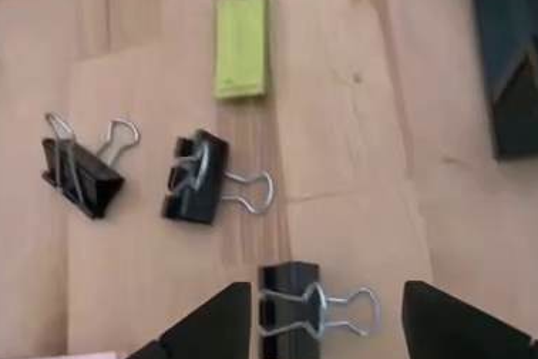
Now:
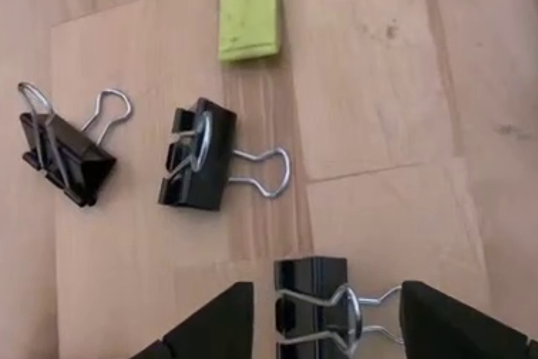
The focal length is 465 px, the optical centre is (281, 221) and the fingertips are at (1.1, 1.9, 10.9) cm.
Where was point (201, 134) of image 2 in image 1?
[200, 159]
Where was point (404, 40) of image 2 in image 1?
[368, 85]
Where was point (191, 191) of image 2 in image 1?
[190, 207]
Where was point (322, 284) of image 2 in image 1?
[298, 285]
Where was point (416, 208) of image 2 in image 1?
[376, 223]
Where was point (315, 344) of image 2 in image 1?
[290, 333]
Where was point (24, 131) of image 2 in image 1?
[45, 154]
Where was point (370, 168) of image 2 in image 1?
[339, 190]
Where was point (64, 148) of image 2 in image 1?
[82, 170]
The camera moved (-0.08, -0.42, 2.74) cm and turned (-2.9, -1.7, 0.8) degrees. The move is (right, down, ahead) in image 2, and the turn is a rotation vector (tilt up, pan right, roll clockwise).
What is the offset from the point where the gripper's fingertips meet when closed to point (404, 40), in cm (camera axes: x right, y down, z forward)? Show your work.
In image 1: (368, 85)
Lens distortion: small
With the camera's turn undone = (368, 85) rotated by (2.9, 1.7, -0.8) degrees = (382, 57)
Parallax in x = 382 - 404 = -22 px
Pixels from centre = 382 - 281 = 101 px
Depth = (focal length · move right - pixels from centre · move ahead) / parallax = (465 · (-0.08) - 101 · 2.74) / (-22) = (-37.2 - 276.74) / (-22) = -313.94 / (-22) = 14.3 cm
Right of the camera = (x - centre x) · depth / focal length = (404 - 281) · 14.3 / 465 = 3.8 cm
Down from the camera = (y - centre y) · depth / focal length = (40 - 221) · 14.3 / 465 = -5.6 cm
Offset = (right, down, depth) - fingertips = (3.8, -5.6, 14.3) - (1.1, 1.9, 10.9) = (2.7, -7.5, 3.4) cm
Between the fingers? no
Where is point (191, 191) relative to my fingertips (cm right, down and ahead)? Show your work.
In image 1: (190, 207)
Lens distortion: small
With the camera's turn undone = (190, 207) rotated by (2.9, 1.7, -0.8) degrees = (204, 185)
Parallax in x = 204 - 191 = 13 px
Pixels from centre = 204 - 281 = -77 px
Depth = (focal length · move right - pixels from centre · move ahead) / parallax = (465 · (-0.08) - (-77) · 2.74) / 13 = (-37.2 - (-210.98)) / 13 = 173.78 / 13 = 13.4 cm
Right of the camera = (x - centre x) · depth / focal length = (191 - 281) · 13.4 / 465 = -2.6 cm
Down from the camera = (y - centre y) · depth / focal length = (191 - 221) · 13.4 / 465 = -0.9 cm
Offset = (right, down, depth) - fingertips = (-2.6, -0.9, 13.4) - (1.1, 1.9, 10.9) = (-3.7, -2.8, 2.5) cm
Between the fingers? no
